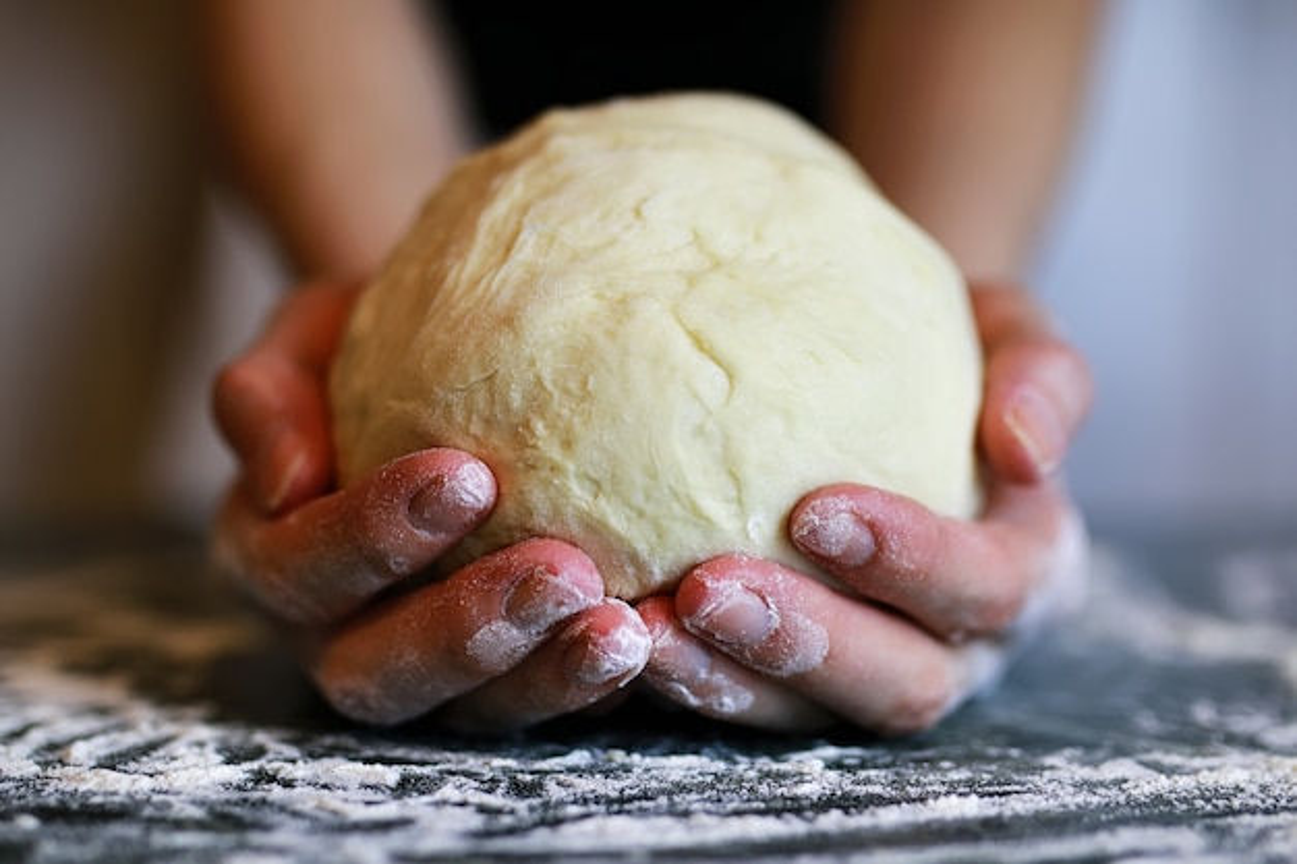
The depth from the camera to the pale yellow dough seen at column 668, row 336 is 49.7 centimeters.
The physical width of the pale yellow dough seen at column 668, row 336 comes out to 14.5 centimeters.
